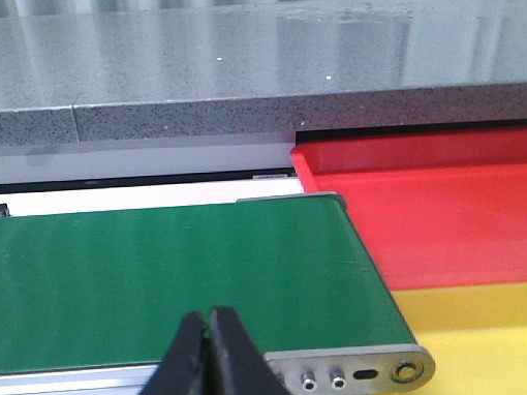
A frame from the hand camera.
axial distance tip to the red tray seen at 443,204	357 mm
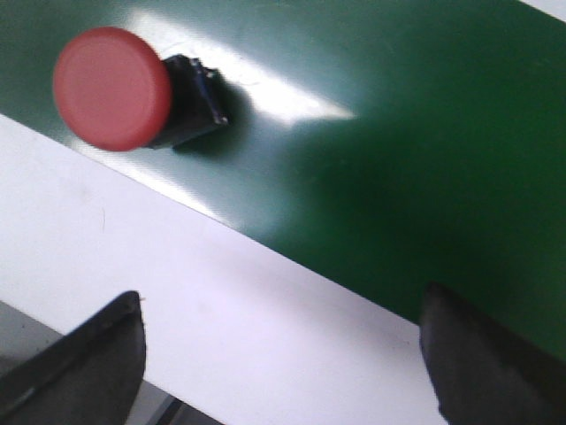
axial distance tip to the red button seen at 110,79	43 mm
